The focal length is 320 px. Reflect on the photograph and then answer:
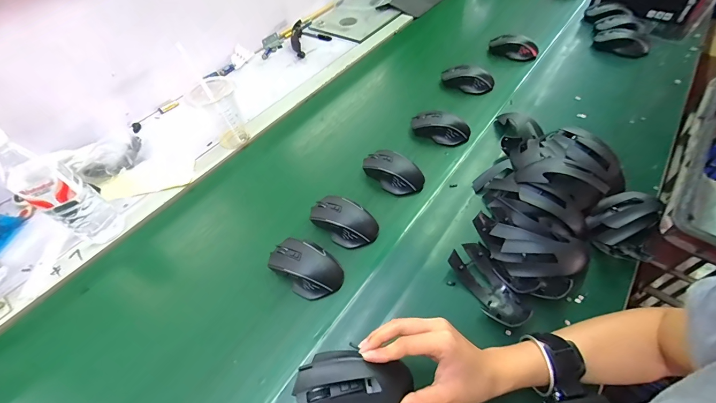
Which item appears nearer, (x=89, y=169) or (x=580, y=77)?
(x=89, y=169)

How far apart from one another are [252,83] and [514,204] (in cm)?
74.5

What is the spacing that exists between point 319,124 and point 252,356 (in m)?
0.483

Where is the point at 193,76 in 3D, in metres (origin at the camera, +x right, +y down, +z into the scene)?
(-0.429, -0.324, 0.838)

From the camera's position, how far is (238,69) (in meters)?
0.898

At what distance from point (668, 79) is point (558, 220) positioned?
608 millimetres

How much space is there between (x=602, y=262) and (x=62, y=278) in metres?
0.858

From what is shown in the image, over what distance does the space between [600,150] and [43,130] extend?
3.379 ft

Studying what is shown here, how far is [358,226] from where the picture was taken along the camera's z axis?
50.9 centimetres

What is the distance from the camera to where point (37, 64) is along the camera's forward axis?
1.982ft

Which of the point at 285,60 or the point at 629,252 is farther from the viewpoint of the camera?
the point at 285,60

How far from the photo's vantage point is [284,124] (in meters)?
0.722

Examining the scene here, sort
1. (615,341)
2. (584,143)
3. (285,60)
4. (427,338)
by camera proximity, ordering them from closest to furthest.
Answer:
(427,338), (615,341), (584,143), (285,60)

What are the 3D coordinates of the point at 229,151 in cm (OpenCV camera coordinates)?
(-27.3, -10.5, 68.3)

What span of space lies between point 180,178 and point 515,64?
85.3cm

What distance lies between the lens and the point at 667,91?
71.9 cm

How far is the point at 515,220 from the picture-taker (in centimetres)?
46.7

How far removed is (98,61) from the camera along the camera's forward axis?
0.671 metres

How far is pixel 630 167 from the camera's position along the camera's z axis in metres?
0.576

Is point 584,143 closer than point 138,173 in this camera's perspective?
Yes

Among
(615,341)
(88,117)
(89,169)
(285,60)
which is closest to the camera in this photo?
(615,341)

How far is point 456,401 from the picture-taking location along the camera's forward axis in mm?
303

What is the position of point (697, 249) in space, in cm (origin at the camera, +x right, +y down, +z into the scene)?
(45.1, 6.4, 42.8)
